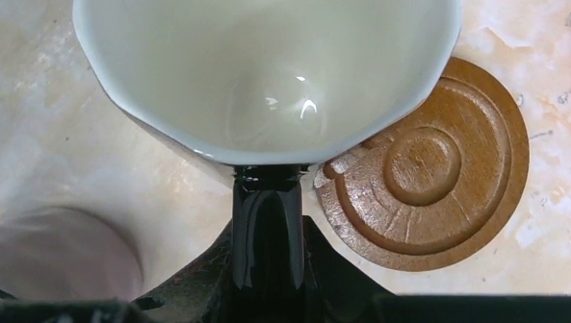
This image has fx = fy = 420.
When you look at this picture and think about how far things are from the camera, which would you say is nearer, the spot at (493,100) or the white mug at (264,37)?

The white mug at (264,37)

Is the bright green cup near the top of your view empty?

The cup near the top is white, not green, and it looks empty.

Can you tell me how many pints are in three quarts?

There are six pints in three quarts.

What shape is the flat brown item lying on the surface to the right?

It is round, like a disc.

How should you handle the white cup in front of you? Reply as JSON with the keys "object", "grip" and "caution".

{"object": "white cup", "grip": "gentle but secure", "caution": "avoid knocking the rim or dropping it"}

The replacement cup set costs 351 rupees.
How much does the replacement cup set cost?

351 rupees

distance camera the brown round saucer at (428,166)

209 mm

